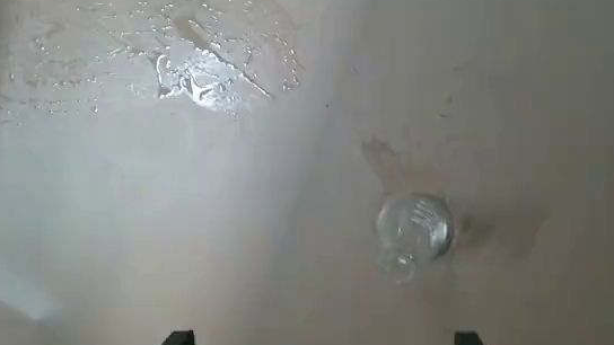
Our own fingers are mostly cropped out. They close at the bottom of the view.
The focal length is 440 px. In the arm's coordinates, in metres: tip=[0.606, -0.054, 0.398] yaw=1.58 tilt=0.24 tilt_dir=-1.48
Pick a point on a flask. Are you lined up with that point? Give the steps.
Flask: pixel (414, 227)
Where the gripper would land: (422, 184)
Error right in the image ~ -0.009 m
Error up in the image ~ -0.054 m
Image right, in the arm's axes = (cos(yaw), sin(yaw)) = (cos(1.58), sin(1.58)) = (-0.009, 1.000)
Image up, in the arm's axes = (-sin(yaw), cos(yaw)) = (-1.000, -0.009)
Move = error right * image right + error up * image up = -0.009 * (-0.009, 1.000) + (-0.054) * (-1.000, -0.009) = (0.054, -0.009) m
Goal = tip + move = (0.606, -0.054) + (0.054, -0.009) = (0.660, -0.063) m
Length of the move = sqrt(0.054**2 + (-0.009)**2) = 0.055 m
Lined up (within 0.02 m)? 0.055 >= 0.02, so no
